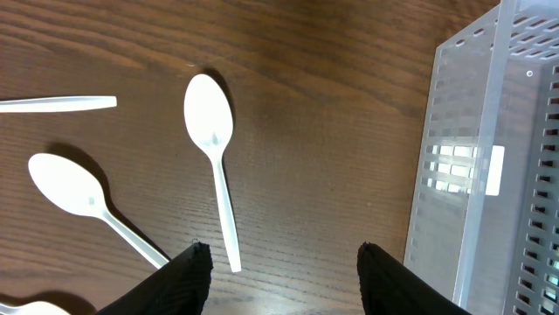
If the jaws kept going straight ahead, would they pass within 4 centimetres of the spoon @ (208, 118)? True or false?
False

What lateral offset do the fingertips have to make up to be aligned with the handle @ (222, 193)?
The left/right displacement of the handle @ (222, 193) relative to the tool tip is 5.1 centimetres left.

Should the end effector go left or right so it's aligned with the container @ (495, 222)?
In this image, the container @ (495, 222) sits on the gripper's right.

How far is the container @ (495, 222) in front of your fingers, counting only the direction they point?
Along the gripper's pointing direction, the container @ (495, 222) lies ahead of the fingertips by 13.8 centimetres.

How far ahead of the fingertips is the handle @ (222, 193), measured along the gripper's pointing direction?
Depth-wise, along the approach, the handle @ (222, 193) lies in front of the fingers by 13.5 centimetres.

